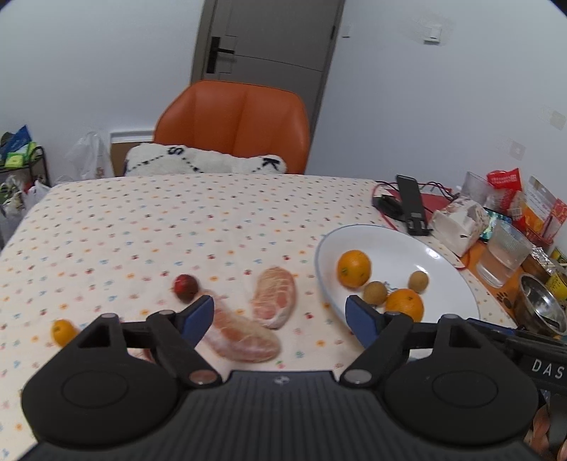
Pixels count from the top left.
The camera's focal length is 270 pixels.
How far off is point column 163, row 378 from whoever took this picture, in m? Reply in plain English. -> The depth of point column 163, row 378 is 0.055 metres.
How far do you reckon point column 163, row 378 is from point column 89, row 266, in m? Reply in plain English. -> The estimated distance from point column 89, row 266 to point column 163, row 378 is 0.259 metres.
What is the depth value of point column 483, row 131, in m? Reply in plain English. -> The depth at point column 483, row 131 is 0.697 metres.
What's the z-distance of point column 230, row 206 from the camera, in m? Reply in plain English. -> Point column 230, row 206 has a depth from the camera of 0.396 metres.
From this vantage point, how far off is point column 291, row 363, in m? Reply in plain English. -> The camera sees point column 291, row 363 at a depth of 0.204 metres.
Tell me whether point column 362, row 58 is closer to the camera than point column 89, row 266. -> No.
Check whether the distance from the camera to point column 300, row 294 is below 0.6 metres. -> Yes.
